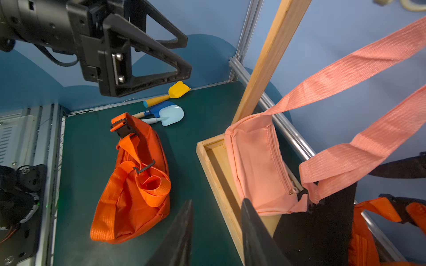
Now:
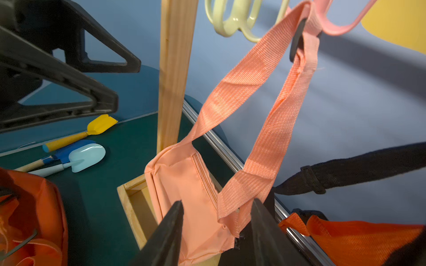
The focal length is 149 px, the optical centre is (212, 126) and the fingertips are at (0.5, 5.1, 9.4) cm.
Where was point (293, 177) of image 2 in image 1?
[404, 160]
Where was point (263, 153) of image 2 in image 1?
[385, 130]
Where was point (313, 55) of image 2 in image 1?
out of view
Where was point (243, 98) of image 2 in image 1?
[369, 74]
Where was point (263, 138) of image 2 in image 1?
[396, 115]
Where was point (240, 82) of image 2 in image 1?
[377, 56]
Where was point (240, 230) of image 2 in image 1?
[321, 198]
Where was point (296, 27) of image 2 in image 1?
out of view
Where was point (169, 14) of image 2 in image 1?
out of view
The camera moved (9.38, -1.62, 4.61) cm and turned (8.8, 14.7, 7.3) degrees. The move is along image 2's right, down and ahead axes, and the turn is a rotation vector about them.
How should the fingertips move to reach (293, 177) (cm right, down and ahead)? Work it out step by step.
Match in image 1: (404, 160)
Lens distortion: small
Without the rotation = (404, 160) rotated by (-8.8, -14.7, -7.3) degrees = (333, 156)
Shift in x = 333 - 293 = 40 px
Pixels from centre = 333 - 212 = 121 px
Depth = (focal length * move right - pixels from centre * move ahead) / shift = (149 * 9.38 - 121 * 4.61) / 40 = (1397.62 - 557.81) / 40 = 839.81 / 40 = 21.0 cm
Right of the camera ~ 11.4 cm
Down from the camera ~ 6.7 cm
Offset = (right, down, depth) - fingertips = (11.4, 6.7, 21.0) - (0.5, 5.1, 9.4) = (10.9, 1.6, 11.6) cm
Between the fingers? no
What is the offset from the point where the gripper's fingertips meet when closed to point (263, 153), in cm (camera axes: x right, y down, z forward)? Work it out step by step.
Match in image 1: (385, 130)
Lens distortion: small
Without the rotation = (385, 130) rotated by (-8.8, -14.7, -7.3) degrees = (316, 134)
Shift in x = 316 - 263 = 53 px
Pixels from centre = 316 - 212 = 104 px
Depth = (focal length * move right - pixels from centre * move ahead) / shift = (149 * 9.38 - 104 * 4.61) / 53 = (1397.62 - 479.44) / 53 = 918.18 / 53 = 17.3 cm
Right of the camera ~ 5.9 cm
Down from the camera ~ 3.0 cm
Offset = (right, down, depth) - fingertips = (5.9, 3.0, 17.3) - (0.5, 5.1, 9.4) = (5.4, -2.1, 7.9) cm
Between the fingers? no
